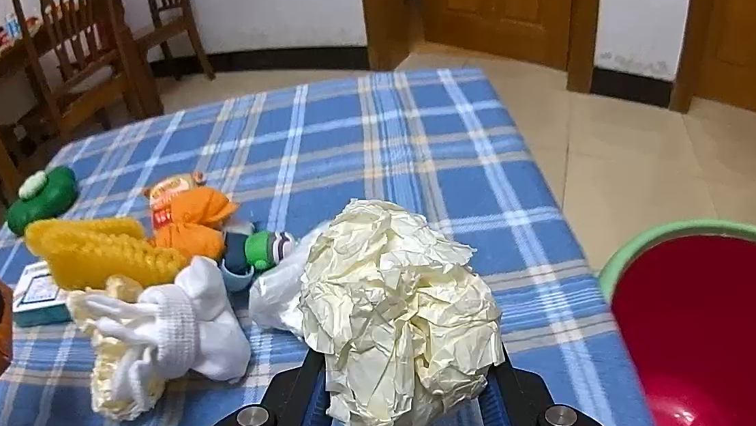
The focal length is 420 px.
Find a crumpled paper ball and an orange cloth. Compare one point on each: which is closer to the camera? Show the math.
Crumpled paper ball: pixel (401, 307), depth ≈ 9.4 cm
Orange cloth: pixel (196, 218), depth ≈ 23.0 cm
Compare the depths: 9.4 < 23.0
Answer: crumpled paper ball
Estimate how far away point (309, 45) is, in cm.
185.2
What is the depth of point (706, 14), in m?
1.164
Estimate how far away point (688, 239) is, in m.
0.280
